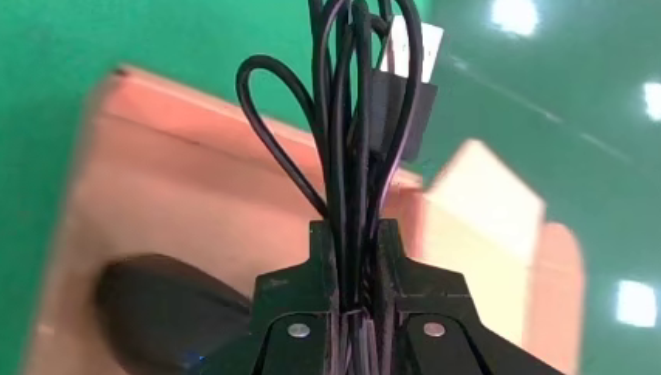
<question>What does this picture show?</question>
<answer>A black gripper holds a looped bundle of black cable above an open cardboard box with a dark rounded object in it, on a shiny green surface.</answer>
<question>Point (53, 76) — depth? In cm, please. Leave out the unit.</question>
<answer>32.0</answer>
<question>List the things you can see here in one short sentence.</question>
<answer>A black gripper, a bundle of black cable with a tag, an open cardboard box, a dark rounded object like a mouse, and a green surface.</answer>
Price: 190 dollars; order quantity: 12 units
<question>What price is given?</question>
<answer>The price given is 190 dollars.</answer>
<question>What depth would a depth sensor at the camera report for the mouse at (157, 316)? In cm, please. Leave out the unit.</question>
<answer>29.5</answer>
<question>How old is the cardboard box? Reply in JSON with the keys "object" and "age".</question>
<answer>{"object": "cardboard box", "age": "can't tell from the photo"}</answer>
